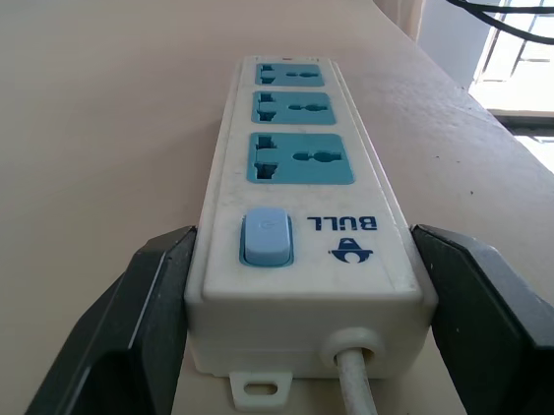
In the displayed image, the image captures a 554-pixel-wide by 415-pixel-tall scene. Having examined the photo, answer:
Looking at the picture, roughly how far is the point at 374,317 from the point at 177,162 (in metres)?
0.13

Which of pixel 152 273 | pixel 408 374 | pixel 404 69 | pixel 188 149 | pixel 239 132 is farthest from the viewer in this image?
pixel 404 69

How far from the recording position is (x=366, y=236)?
0.10 metres

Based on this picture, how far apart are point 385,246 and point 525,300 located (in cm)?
3.3

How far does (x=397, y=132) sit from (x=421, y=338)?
156 mm

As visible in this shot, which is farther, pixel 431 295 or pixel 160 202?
pixel 160 202

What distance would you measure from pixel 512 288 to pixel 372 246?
3.2cm

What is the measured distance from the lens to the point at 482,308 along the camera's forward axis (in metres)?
0.07

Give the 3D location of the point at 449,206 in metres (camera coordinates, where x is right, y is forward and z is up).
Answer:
(0.073, 0.167, 0.001)

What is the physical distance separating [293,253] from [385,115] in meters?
0.17

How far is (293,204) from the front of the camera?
10.8cm

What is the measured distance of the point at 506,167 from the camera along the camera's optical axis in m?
0.19

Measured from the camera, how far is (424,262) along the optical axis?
3.65 inches

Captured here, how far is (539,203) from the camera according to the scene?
0.555ft

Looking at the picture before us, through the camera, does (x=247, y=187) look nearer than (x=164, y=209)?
Yes

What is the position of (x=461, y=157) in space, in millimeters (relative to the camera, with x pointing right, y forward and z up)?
(94, 201, 26)

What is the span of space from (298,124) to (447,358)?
0.327 ft

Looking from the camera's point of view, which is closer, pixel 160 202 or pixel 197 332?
pixel 197 332

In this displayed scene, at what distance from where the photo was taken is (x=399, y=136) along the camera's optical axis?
0.22 meters

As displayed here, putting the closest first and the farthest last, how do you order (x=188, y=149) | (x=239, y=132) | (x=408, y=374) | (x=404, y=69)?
(x=408, y=374)
(x=239, y=132)
(x=188, y=149)
(x=404, y=69)

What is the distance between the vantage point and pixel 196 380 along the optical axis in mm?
101

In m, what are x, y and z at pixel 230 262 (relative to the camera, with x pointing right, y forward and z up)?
(-0.011, 0.088, -0.012)

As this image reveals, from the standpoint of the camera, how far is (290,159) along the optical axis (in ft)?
0.42
